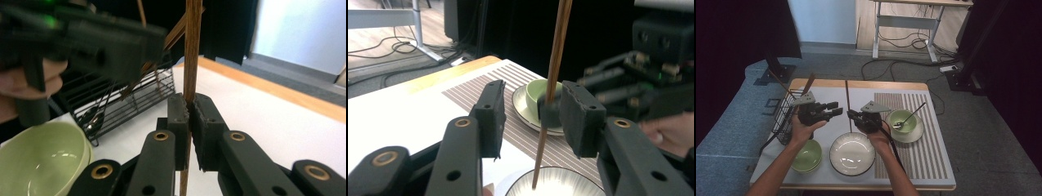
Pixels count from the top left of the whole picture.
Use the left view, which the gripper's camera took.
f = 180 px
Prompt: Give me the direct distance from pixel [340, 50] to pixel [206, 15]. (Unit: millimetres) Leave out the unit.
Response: 1027

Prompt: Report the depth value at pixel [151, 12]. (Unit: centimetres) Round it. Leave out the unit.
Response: 120

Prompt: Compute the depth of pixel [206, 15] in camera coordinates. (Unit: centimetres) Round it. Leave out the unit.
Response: 138

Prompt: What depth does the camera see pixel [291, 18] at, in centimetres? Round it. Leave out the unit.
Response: 144

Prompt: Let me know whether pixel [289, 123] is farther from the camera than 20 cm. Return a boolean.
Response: true

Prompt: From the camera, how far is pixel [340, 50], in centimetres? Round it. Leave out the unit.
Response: 131

